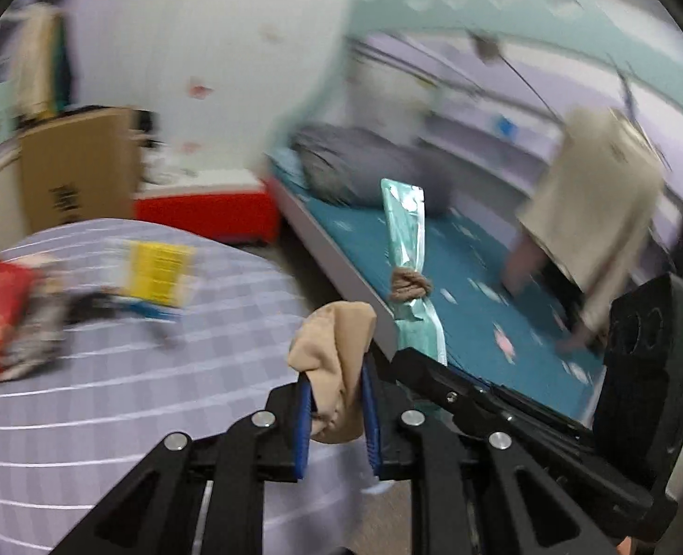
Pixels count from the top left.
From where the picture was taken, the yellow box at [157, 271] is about 23.7 centimetres away.
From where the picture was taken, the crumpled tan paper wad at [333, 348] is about 10.5 centimetres away.
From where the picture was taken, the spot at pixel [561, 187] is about 70.1 centimetres away.
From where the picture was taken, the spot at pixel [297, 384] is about 9.6 centimetres away.
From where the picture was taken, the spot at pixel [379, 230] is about 122.8 centimetres away.
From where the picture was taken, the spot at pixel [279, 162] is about 156.4 centimetres away.
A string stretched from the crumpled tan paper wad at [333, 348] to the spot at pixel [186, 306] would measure 20.9 centimetres.
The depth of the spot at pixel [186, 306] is 25.2 centimetres.
